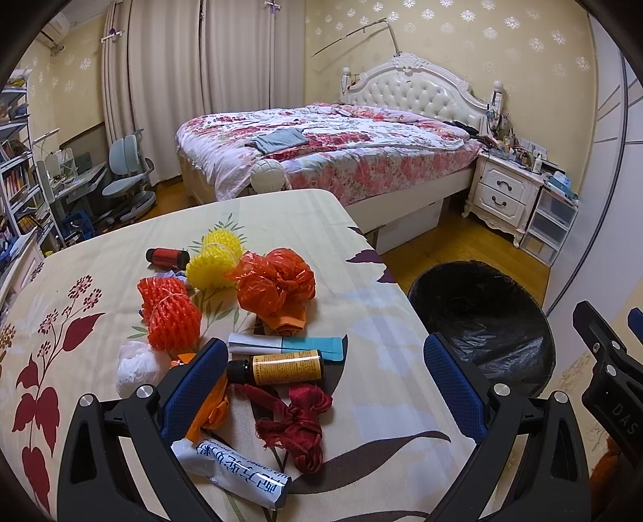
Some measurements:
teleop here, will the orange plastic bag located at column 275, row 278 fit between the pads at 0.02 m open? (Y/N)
N.
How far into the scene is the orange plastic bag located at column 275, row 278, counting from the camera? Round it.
~0.20 m.
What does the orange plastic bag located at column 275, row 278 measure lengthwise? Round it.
~0.07 m.
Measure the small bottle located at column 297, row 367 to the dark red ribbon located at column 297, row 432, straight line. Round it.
~0.05 m.
